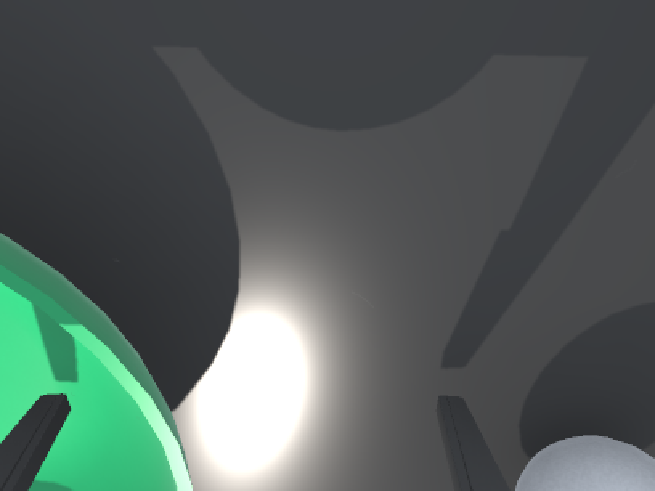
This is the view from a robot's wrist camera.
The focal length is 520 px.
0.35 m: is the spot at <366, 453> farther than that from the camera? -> no
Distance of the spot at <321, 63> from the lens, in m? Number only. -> 0.096
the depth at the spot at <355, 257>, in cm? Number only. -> 11.7
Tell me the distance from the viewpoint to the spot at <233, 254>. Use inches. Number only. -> 4.6
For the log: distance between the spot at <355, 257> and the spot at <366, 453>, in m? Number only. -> 0.066
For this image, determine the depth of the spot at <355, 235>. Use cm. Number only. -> 11.4
